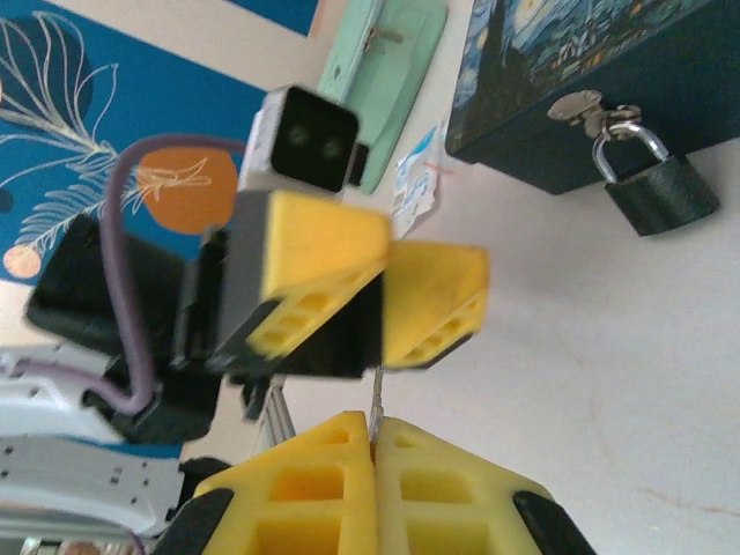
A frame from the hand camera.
distance from camera to the point at x=399, y=345?
=> 7.1 inches
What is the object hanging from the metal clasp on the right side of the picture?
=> A black padlock
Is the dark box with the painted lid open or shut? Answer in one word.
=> Shut
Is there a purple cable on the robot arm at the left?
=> Yes, a purple cable loops along the robot arm.
Give me the depth of the point at x=578, y=81.
=> 6.4 inches
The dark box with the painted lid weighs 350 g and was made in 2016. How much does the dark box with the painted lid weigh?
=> 350 g
